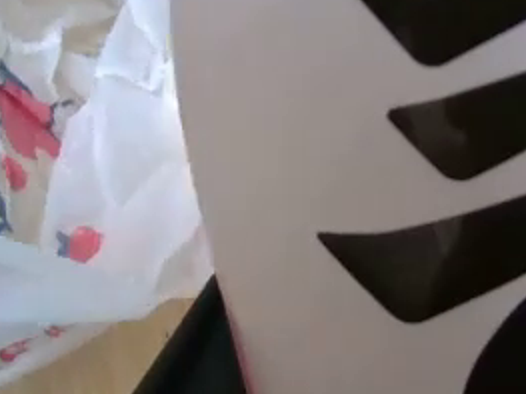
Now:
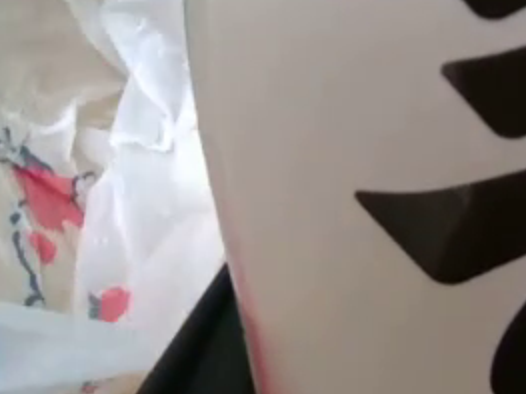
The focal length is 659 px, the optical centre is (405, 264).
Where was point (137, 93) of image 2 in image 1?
[129, 24]
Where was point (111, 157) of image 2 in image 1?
[93, 87]
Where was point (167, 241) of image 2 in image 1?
[146, 185]
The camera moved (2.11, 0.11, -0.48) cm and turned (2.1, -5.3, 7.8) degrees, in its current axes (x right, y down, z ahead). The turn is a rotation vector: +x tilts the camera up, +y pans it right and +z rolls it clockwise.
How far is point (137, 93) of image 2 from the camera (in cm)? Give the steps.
In image 1: (129, 24)
Lens distortion: small
With the camera's turn undone = (129, 24) rotated by (-2.1, 5.3, -7.8) degrees = (174, 92)
Disparity in x = 174 − 137 = 37 px
Pixels from centre = 174 − 405 = -231 px
Depth = (focal length × move right − pixels from centre × move ahead) / disparity = (659 × 2.11 − (-231) × (-0.48)) / 37 = (1390.49 − 110.88) / 37 = 1279.61 / 37 = 34.6 cm
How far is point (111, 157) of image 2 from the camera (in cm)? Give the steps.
In image 1: (93, 87)
Lens distortion: small
With the camera's turn undone = (93, 87) rotated by (-2.1, 5.3, -7.8) degrees = (148, 157)
Disparity in x = 148 − 111 = 37 px
Pixels from centre = 148 − 405 = -257 px
Depth = (focal length × move right − pixels from centre × move ahead) / disparity = (659 × 2.11 − (-257) × (-0.48)) / 37 = (1390.49 − 123.36) / 37 = 1267.13 / 37 = 34.2 cm
